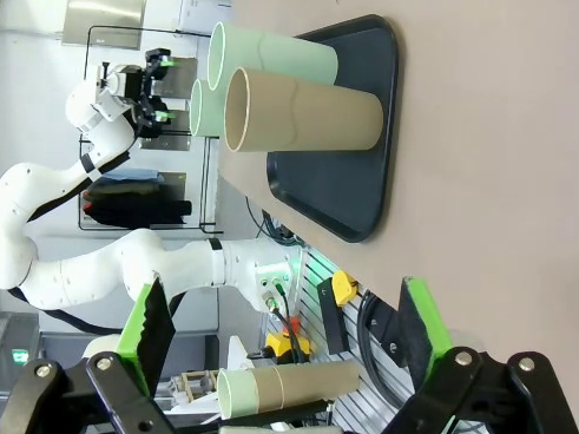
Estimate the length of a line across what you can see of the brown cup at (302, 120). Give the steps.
True size ≈ 7.1 cm
Opposite edges: (302, 80), (302, 150)
Size in the image = 150 - 80 = 70 px
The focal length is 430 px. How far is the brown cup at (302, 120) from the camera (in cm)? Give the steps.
Distance from the camera = focal length · true size / size in the image = 430 · 7.1 / 70 = 43.6 cm
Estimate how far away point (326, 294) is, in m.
0.828
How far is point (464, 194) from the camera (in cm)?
34.2
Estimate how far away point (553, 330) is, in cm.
24.5
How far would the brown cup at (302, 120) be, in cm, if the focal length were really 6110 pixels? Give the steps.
Distance from the camera = focal length · true size / size in the image = 6110 · 7.1 / 70 = 619.7 cm
